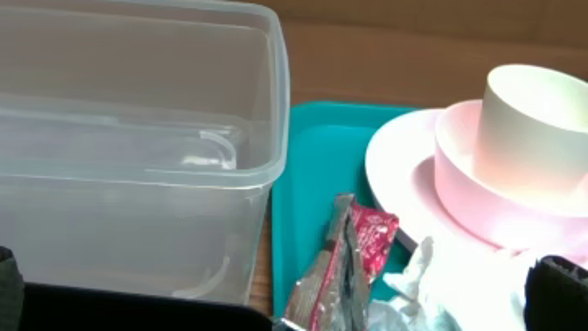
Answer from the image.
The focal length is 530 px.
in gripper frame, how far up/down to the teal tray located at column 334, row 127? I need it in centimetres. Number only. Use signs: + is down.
14.4

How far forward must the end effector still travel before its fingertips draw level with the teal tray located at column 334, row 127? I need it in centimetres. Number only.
30.1

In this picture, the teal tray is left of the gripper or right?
right

